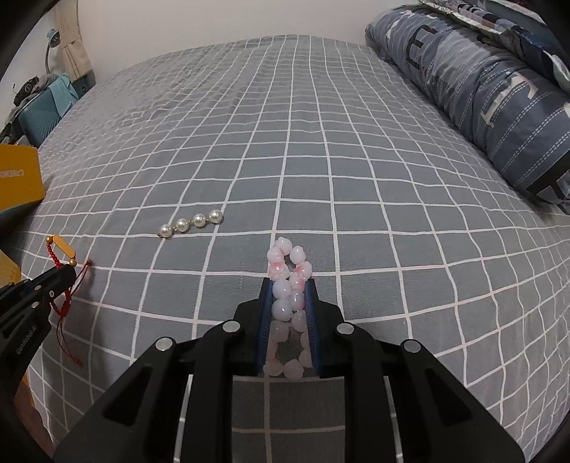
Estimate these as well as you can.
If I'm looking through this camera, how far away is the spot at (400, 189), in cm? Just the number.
21
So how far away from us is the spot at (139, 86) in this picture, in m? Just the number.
0.51
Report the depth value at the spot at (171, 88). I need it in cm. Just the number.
46
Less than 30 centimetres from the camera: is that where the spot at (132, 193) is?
Yes
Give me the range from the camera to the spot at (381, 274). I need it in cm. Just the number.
15
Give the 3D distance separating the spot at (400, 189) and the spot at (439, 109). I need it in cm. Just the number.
44
